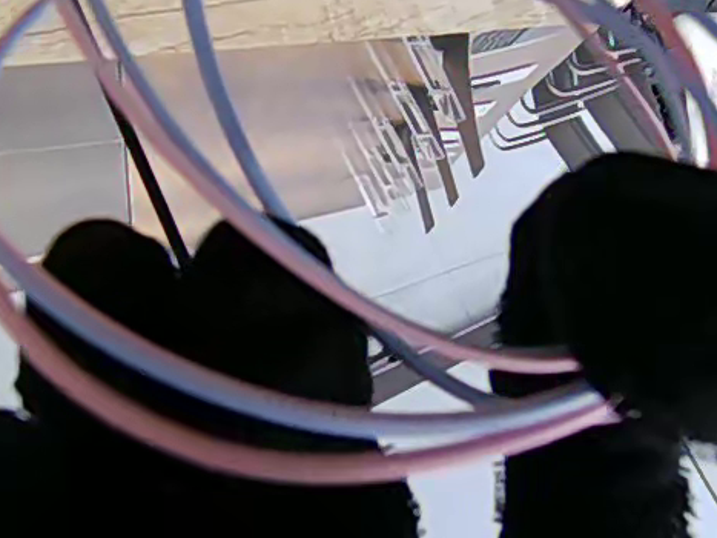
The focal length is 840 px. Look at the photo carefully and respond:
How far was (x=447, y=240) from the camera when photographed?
2.897ft

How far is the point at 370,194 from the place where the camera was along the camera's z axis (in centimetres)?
81.3

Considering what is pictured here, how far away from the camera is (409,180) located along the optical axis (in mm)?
866

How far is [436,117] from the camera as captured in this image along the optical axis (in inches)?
38.26

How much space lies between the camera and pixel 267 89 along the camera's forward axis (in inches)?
29.43

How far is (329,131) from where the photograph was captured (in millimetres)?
797

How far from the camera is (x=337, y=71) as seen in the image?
0.838 meters

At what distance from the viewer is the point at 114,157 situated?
603 mm

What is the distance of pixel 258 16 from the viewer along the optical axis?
0.599 m

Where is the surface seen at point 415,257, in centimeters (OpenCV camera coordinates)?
(5.6, -1.0, 82.8)
